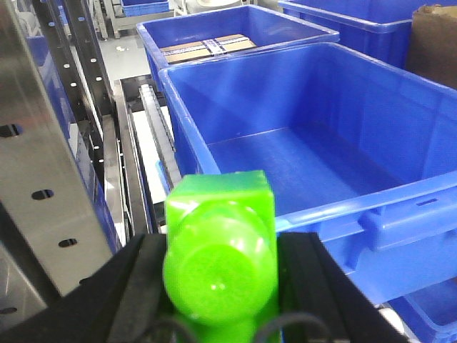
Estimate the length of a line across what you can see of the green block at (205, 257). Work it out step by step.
True size ≈ 2.9 cm
Edge pixels: (164, 259), (277, 255)
Apparent size = √((277 − 164)² + (259 − 255)²) = 113 px
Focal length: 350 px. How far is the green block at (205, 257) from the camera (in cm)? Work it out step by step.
Distance = focal length × true size / apparent size = 350 × 2.9 / 113 = 9.0 cm
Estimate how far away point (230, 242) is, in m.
0.085
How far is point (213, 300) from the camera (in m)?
0.086
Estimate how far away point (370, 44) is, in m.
0.748
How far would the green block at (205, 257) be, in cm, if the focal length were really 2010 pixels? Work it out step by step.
Distance = focal length × true size / apparent size = 2010 × 2.9 / 113 = 51.6 cm
